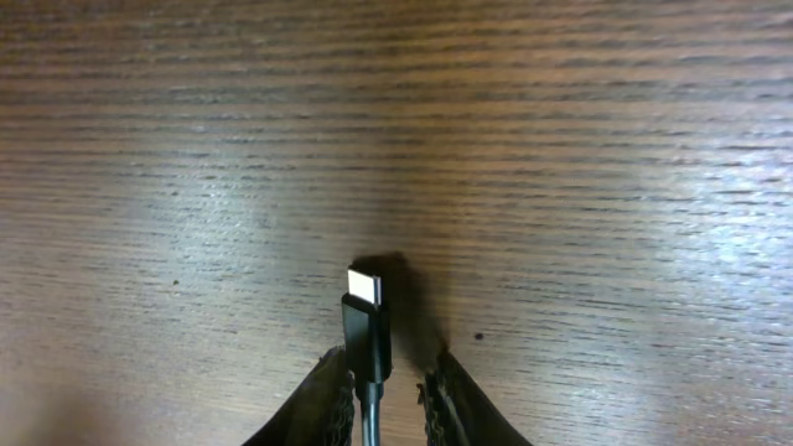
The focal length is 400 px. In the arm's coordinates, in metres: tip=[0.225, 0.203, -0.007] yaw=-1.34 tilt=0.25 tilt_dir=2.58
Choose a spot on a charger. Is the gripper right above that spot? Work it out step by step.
Charger: at (368, 327)
Going straight down, the gripper lands at: (392, 369)
Gap right in the image ~ -0.005 m
Gap up in the image ~ 0.017 m
Image right, in the arm's axes = (cos(yaw), sin(yaw)) = (cos(-1.34), sin(-1.34)) = (0.229, -0.973)
Image up, in the arm's axes = (-sin(yaw), cos(yaw)) = (0.973, 0.229)
Move = gap right * image right + gap up * image up = -0.005 * (0.229, -0.973) + 0.017 * (0.973, 0.229) = (0.015, 0.009) m
New position = tip + move = (0.225, 0.203) + (0.015, 0.009) = (0.240, 0.212) m
Length of the move = sqrt(0.015**2 + 0.009**2) = 0.017 m
Lined up (within 0.02 m)? 0.017 < 0.02, so yes
